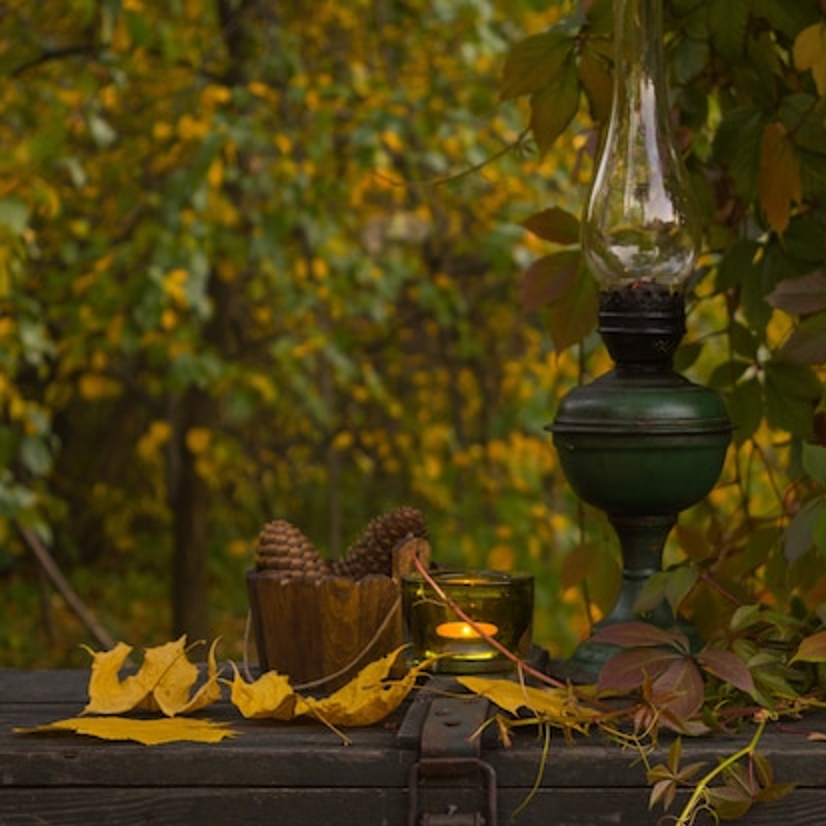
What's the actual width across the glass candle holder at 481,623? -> 0.09 metres.
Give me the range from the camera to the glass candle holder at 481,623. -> 1.81 metres.
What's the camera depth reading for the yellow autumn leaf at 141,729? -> 1.70 metres.
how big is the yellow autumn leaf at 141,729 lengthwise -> 0.14 metres.
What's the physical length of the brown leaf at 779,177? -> 0.08 metres.
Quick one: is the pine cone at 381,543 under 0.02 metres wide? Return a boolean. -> False
